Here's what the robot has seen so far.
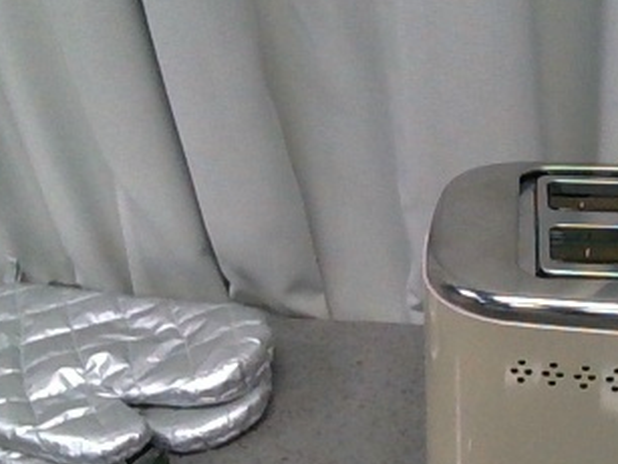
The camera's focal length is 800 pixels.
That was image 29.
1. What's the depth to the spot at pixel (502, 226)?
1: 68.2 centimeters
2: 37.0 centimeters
2: 37.0 centimeters
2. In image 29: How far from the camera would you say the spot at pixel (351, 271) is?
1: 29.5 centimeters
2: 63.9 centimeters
2: 63.9 centimeters
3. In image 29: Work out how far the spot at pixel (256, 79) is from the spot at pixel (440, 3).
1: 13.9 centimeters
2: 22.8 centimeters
1: 13.9 centimeters
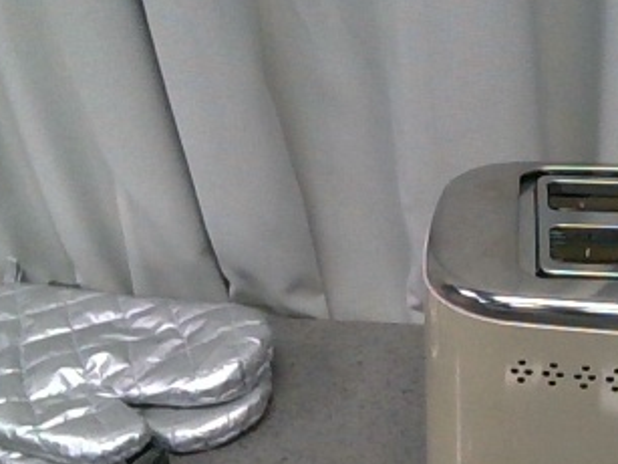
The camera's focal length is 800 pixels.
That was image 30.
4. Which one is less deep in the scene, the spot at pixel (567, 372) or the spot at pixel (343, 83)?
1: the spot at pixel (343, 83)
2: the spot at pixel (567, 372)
2: the spot at pixel (567, 372)
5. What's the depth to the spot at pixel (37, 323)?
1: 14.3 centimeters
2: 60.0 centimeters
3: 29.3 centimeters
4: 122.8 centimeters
2: 60.0 centimeters
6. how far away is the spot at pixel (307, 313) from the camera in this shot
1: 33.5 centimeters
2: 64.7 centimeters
2: 64.7 centimeters
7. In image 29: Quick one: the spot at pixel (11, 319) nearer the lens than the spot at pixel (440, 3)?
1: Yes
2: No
2: No
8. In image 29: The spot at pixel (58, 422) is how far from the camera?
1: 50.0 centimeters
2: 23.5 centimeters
1: 50.0 centimeters
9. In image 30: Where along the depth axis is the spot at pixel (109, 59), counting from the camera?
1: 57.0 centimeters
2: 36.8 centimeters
1: 57.0 centimeters
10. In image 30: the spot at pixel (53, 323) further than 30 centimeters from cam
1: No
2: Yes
2: Yes
